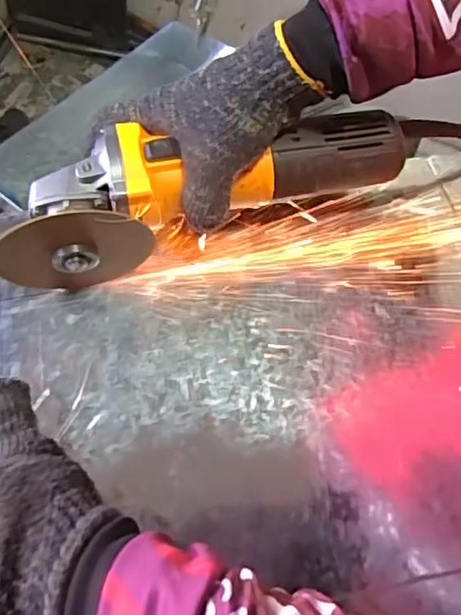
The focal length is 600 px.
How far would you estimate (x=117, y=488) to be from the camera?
1.282 ft

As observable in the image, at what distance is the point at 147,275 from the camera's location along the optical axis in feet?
1.463

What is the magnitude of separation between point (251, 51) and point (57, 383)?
9.88 inches

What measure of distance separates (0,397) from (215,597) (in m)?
0.175

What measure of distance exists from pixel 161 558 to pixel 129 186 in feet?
0.674

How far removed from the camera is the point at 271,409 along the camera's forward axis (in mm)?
423

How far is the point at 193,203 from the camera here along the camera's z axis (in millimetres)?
385

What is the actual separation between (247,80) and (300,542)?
0.279 meters

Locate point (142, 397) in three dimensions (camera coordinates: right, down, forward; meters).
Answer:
(-0.060, 0.056, 0.416)

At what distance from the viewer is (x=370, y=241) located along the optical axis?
48.2 centimetres

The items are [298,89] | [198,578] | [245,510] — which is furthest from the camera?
[245,510]

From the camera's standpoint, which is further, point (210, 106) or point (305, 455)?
point (305, 455)

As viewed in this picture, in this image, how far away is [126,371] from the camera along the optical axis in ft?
1.383

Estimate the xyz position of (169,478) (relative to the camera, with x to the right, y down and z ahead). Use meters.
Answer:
(-0.039, 0.100, 0.398)

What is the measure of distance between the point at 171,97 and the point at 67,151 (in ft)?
1.473

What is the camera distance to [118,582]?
30.1 centimetres

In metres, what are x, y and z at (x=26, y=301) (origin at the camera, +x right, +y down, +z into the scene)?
(-0.145, -0.006, 0.428)

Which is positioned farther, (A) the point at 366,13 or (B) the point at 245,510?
(B) the point at 245,510

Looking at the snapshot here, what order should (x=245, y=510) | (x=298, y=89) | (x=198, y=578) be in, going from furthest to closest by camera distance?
(x=245, y=510) → (x=298, y=89) → (x=198, y=578)

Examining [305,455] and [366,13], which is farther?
[305,455]

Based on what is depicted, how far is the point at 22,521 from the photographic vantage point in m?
0.331

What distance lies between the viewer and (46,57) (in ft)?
5.009

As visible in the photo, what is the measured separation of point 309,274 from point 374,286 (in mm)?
49
